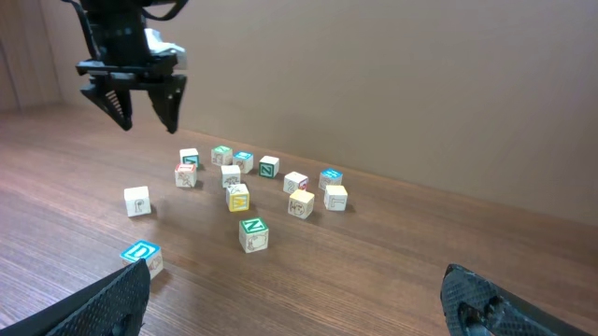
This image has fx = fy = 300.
> To end up at the aeroplane cube at [254, 230], should the pale block at [144, 250] be nudged left or right?
right
> Using the pale cube at [237, 192] as the anchor, say whether the pale block at [144, 250] is right or left of it in the image.
left
> in the photo, does the pale cube at [237, 192] have to go down or up to get to the pale block at [144, 250]?
down
